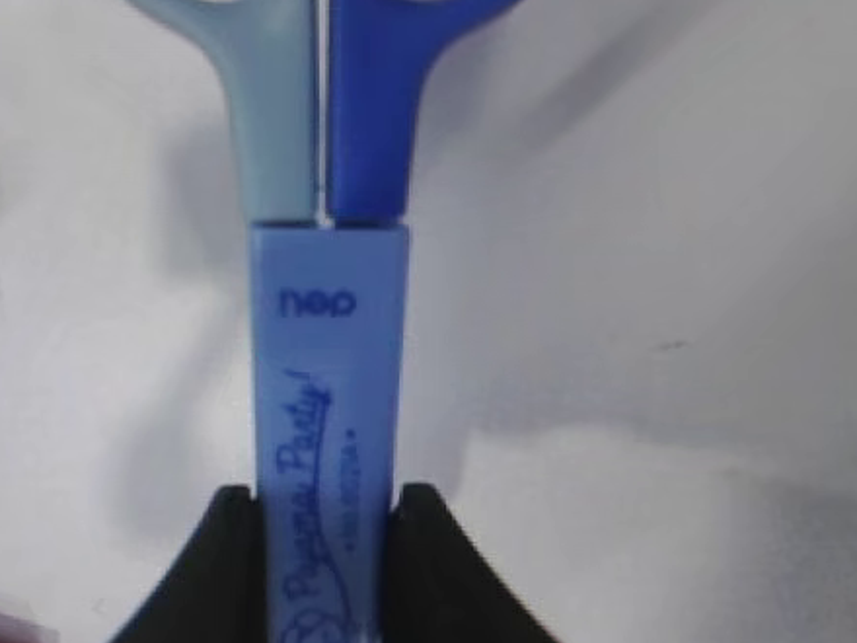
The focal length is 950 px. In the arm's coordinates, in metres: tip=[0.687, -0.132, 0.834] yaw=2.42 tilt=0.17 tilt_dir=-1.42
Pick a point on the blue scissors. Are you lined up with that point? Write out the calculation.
Blue scissors: pixel (326, 271)
Going straight down, the gripper lands at: (320, 513)
Gap right in the picture: about 0.002 m
Gap up in the picture: about 0.035 m
Picture right, in the arm's axes = (cos(yaw), sin(yaw)) = (cos(2.42), sin(2.42)) = (-0.751, 0.661)
Picture up, in the arm's axes = (-sin(yaw), cos(yaw)) = (-0.661, -0.751)
Move = gap right * picture right + gap up * picture up = 0.002 * (-0.751, 0.661) + 0.035 * (-0.661, -0.751) = (-0.025, -0.025) m
New position = tip + move = (0.687, -0.132) + (-0.025, -0.025) = (0.662, -0.157) m
Distance to move = sqrt((-0.025)^2 + (-0.025)^2) = 0.035 m
Lined up (within 0.02 m)? 0.035 >= 0.02, so no
